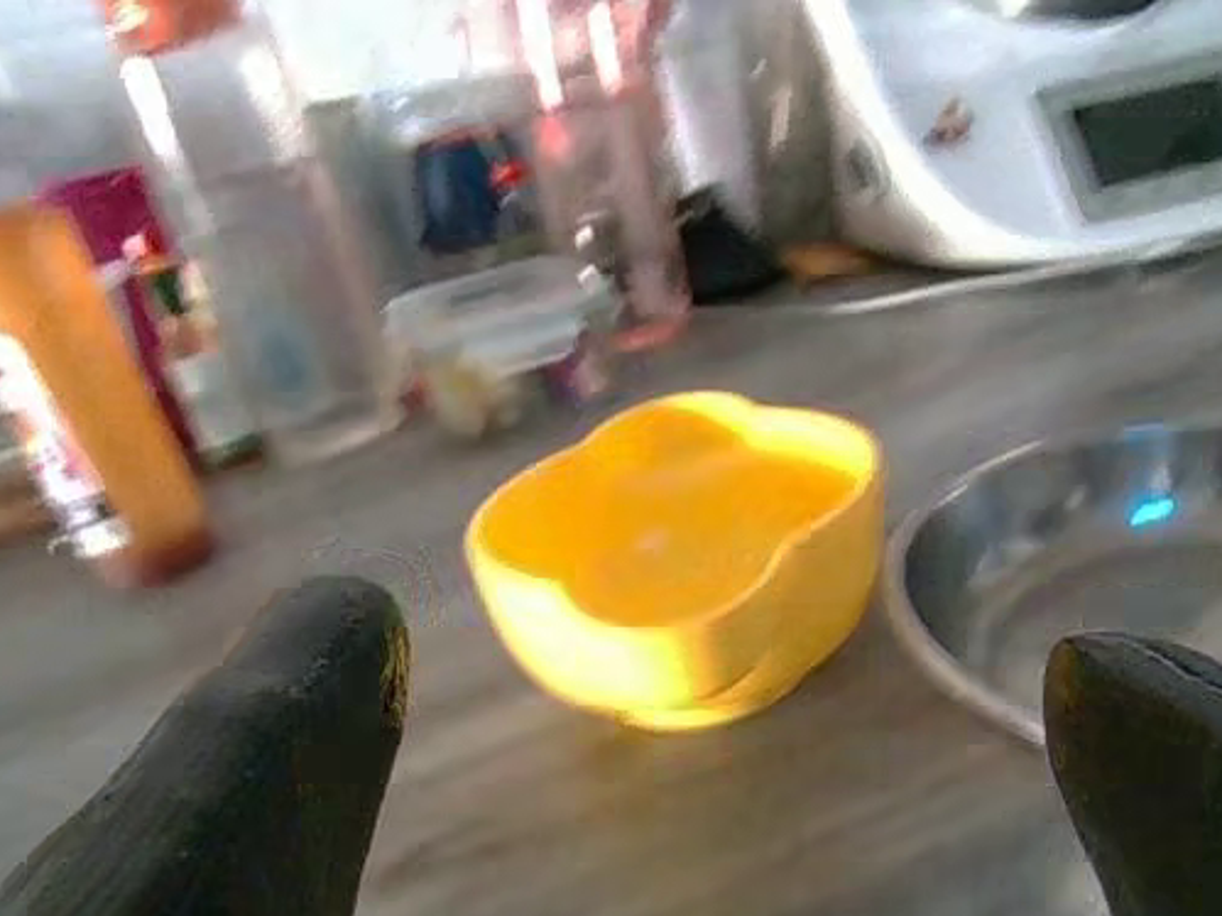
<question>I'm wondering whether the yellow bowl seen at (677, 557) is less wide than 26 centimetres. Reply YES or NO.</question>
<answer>YES</answer>
